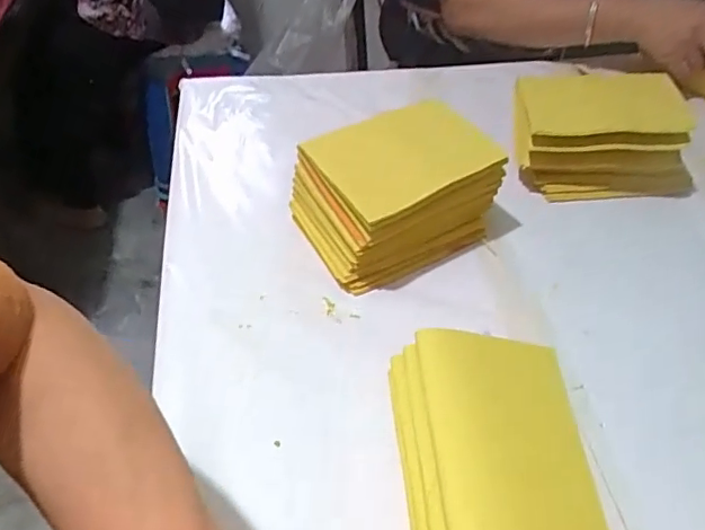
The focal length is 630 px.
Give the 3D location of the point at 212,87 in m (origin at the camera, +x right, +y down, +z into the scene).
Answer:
(-0.189, -0.239, 0.848)

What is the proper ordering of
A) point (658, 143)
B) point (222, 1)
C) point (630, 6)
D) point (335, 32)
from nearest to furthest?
1. point (658, 143)
2. point (630, 6)
3. point (335, 32)
4. point (222, 1)

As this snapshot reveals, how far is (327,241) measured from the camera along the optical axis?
0.583 m

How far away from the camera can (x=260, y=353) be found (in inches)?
20.65

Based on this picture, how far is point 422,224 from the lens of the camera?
56.9 centimetres

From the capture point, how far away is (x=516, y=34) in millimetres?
974

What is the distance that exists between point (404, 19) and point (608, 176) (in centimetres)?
61.2

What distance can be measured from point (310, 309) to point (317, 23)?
0.888m

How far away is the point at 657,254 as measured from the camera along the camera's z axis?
0.602 m

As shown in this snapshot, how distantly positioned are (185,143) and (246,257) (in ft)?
0.594

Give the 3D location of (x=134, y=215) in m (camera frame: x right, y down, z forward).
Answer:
(-0.732, -0.165, 2.112)

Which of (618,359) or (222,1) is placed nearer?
(618,359)

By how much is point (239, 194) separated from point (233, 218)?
0.041m

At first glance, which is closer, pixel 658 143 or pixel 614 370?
pixel 614 370

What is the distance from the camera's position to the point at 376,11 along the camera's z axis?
1.528 meters

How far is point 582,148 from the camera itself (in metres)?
0.631

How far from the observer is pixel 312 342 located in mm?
534

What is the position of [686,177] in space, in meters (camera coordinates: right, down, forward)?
(0.354, -0.093, 0.667)

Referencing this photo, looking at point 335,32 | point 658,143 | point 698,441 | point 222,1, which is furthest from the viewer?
point 222,1

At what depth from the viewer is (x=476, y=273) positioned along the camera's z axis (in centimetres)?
59.9

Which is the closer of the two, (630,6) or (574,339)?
(574,339)

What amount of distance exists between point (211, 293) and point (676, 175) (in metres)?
0.491

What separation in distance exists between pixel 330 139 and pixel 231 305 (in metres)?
0.179
